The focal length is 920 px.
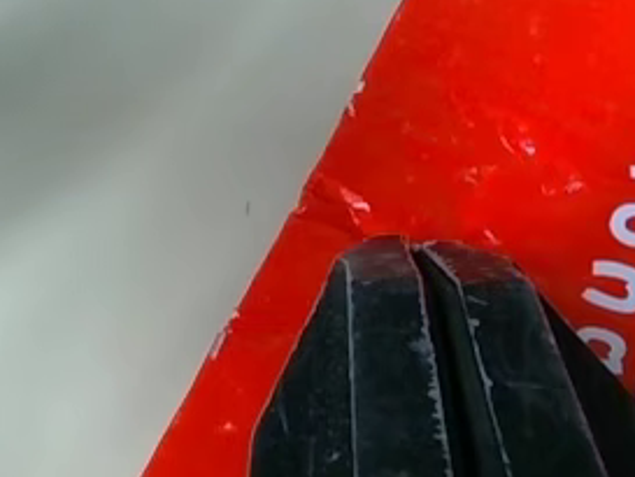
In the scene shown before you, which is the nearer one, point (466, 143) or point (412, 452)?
point (412, 452)

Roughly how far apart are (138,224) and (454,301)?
131 millimetres

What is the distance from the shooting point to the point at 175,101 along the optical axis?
21.8 centimetres

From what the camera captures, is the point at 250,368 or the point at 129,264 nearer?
the point at 250,368

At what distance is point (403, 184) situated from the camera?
0.119 meters

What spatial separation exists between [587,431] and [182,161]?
0.500 ft

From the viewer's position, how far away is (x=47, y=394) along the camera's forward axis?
0.601ft

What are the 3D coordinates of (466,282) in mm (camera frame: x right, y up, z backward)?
(14, -4, -83)

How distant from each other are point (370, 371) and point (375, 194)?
0.166 ft

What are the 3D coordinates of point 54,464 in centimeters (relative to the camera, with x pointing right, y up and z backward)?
(-4.9, -4.2, -17.5)

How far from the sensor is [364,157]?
0.123 metres

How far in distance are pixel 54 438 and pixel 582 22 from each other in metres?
0.122

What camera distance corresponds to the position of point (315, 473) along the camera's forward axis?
2.52 inches

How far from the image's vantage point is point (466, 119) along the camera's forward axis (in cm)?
12.4

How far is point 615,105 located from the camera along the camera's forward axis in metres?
0.122

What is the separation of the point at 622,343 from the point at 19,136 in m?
0.161

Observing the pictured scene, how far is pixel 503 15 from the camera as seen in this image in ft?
0.434

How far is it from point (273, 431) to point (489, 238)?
0.054 meters

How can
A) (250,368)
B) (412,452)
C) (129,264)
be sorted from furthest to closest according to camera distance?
(129,264), (250,368), (412,452)

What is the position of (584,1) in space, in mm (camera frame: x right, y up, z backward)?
(39, 34, -131)

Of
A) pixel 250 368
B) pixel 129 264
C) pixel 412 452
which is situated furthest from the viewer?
pixel 129 264

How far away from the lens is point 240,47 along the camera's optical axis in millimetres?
223

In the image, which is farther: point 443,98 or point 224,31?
point 224,31
